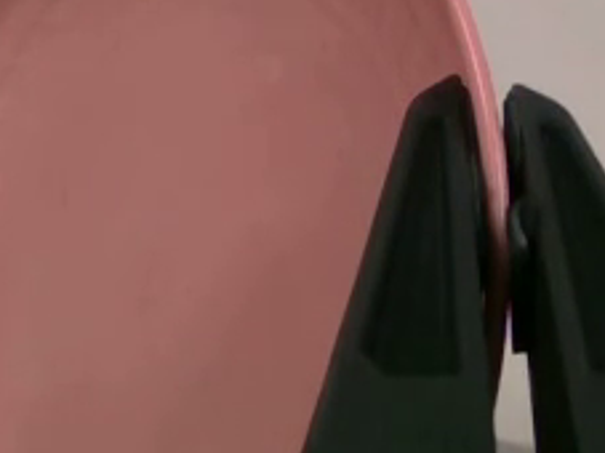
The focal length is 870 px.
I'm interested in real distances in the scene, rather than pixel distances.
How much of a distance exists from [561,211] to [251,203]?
75mm

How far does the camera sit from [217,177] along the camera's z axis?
16.6cm

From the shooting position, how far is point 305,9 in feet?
0.501

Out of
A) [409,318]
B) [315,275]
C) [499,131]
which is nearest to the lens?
[409,318]

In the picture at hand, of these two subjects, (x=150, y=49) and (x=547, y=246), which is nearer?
(x=547, y=246)

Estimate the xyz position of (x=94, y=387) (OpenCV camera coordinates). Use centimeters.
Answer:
(-4.0, 3.1, 17.8)

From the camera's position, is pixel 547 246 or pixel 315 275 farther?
pixel 315 275

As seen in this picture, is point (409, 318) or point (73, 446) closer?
point (409, 318)

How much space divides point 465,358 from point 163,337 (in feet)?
0.329

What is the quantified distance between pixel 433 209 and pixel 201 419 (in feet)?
0.263

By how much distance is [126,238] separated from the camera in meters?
0.179

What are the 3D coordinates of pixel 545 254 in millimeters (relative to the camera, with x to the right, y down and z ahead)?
(25, 3, 89)

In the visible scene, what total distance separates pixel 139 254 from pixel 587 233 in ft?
0.345

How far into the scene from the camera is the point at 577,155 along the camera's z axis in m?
0.102

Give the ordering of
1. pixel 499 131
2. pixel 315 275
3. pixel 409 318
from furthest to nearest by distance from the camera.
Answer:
pixel 315 275, pixel 499 131, pixel 409 318

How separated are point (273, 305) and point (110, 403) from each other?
4.2cm

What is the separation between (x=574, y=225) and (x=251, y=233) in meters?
0.076

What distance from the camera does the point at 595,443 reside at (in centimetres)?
7.1

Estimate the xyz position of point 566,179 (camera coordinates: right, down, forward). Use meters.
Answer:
(0.031, -0.005, 0.100)

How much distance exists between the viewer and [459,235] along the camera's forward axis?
91 millimetres

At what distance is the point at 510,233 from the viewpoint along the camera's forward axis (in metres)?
0.099

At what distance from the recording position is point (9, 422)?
0.615 ft

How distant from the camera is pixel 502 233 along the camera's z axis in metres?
0.101
